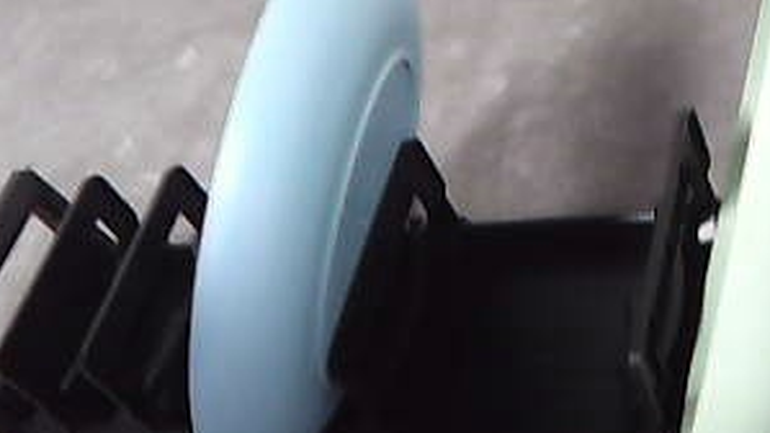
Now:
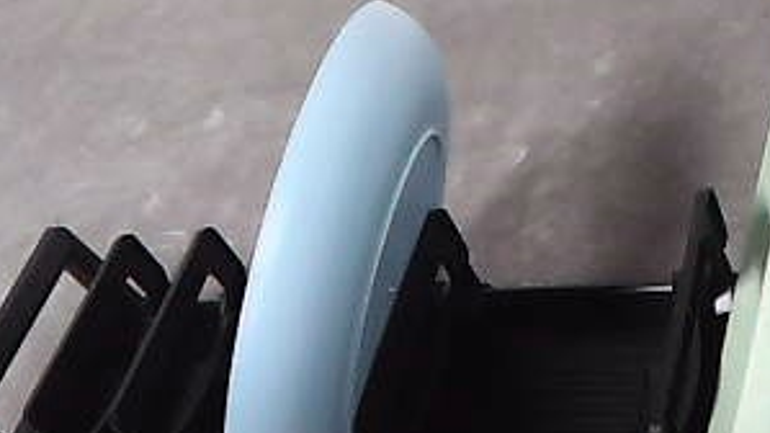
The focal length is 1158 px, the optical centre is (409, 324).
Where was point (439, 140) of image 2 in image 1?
[409, 66]
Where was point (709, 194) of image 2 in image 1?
[690, 114]
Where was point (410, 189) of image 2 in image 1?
[379, 117]
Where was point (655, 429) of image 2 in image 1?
[635, 358]
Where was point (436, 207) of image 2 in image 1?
[409, 138]
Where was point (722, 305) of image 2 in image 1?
[705, 233]
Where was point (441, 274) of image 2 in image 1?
[416, 208]
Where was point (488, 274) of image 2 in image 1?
[466, 209]
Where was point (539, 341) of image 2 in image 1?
[519, 276]
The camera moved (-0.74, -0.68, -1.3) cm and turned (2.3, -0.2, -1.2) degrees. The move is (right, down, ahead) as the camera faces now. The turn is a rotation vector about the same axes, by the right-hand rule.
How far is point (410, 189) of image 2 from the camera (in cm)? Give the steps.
Same point in image 1: (379, 117)
Lens distortion: small
Without the rotation = (379, 117) rotated by (-2.3, 0.2, 1.2) degrees = (387, 164)
Disparity in y = 164 - 189 = -25 px
Pixels from centre = 164 - 324 = -160 px
Depth = (focal length × move down - pixels from centre × move ahead) / disparity = (1158 × (-0.68) - (-160) × (-1.3)) / (-25) = (-787.44 - 208) / (-25) = -995.44 / (-25) = 39.8 cm
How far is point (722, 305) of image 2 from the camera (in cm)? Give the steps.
Same point in image 1: (705, 233)
Lens distortion: small
Without the rotation = (705, 233) rotated by (-2.3, 0.2, 1.2) degrees = (710, 286)
Disparity in y = 286 - 305 = -19 px
Pixels from centre = 286 - 324 = -38 px
Depth = (focal length × move down - pixels from centre × move ahead) / disparity = (1158 × (-0.68) - (-38) × (-1.3)) / (-19) = (-787.44 - 49.4) / (-19) = -836.84 / (-19) = 44.0 cm
